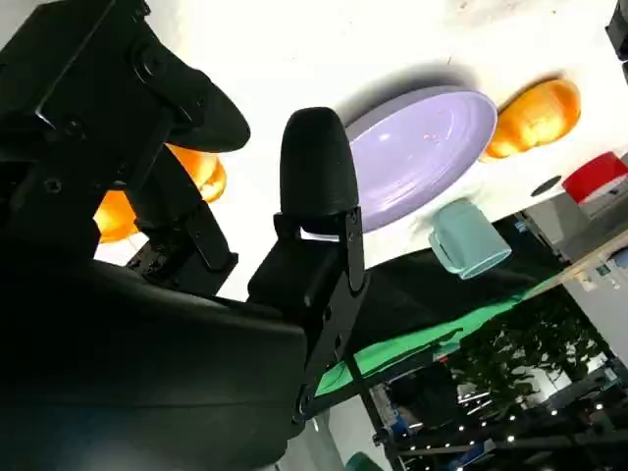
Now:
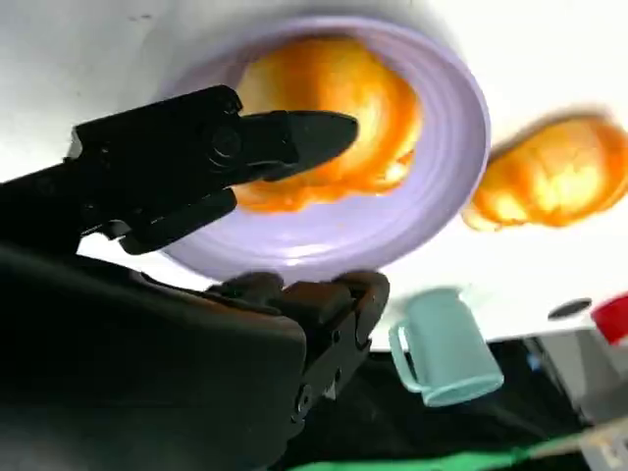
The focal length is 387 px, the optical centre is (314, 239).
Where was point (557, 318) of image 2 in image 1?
[538, 194]
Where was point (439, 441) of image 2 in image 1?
[458, 305]
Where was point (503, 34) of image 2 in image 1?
[498, 59]
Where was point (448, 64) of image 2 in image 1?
[475, 96]
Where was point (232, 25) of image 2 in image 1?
[356, 104]
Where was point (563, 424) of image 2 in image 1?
[549, 268]
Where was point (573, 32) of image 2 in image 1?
[538, 45]
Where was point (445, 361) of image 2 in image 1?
[472, 249]
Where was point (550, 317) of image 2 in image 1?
[533, 195]
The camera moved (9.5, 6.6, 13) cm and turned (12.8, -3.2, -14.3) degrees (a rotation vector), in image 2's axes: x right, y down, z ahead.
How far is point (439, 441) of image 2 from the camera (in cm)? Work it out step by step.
Same point in image 1: (458, 305)
Lens distortion: small
With the camera's turn undone = (458, 305) rotated by (-12.8, 3.2, 14.3) degrees = (461, 442)
Shift in x = 461 − 439 = 22 px
Pixels from centre = 461 − 314 = 147 px
Depth = (focal length × move right − pixels from centre × move ahead) / shift = (387 × 9.5 − 147 × 13) / 22 = (3676.5 − 1911) / 22 = 1765.5 / 22 = 80.2 cm
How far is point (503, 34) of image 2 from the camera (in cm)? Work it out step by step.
Same point in image 1: (498, 59)
Lens distortion: small
With the camera's turn undone = (498, 59) rotated by (-12.8, 3.2, 14.3) degrees = (540, 202)
Shift in y = 202 − 34 = 168 px
Pixels from centre = 202 − 239 = -37 px
Depth = (focal length × move down − pixels from centre × move ahead) / shift = (387 × 6.6 − (-37) × 13) / 168 = (2554.2 − (-481)) / 168 = 3035.2 / 168 = 18.1 cm
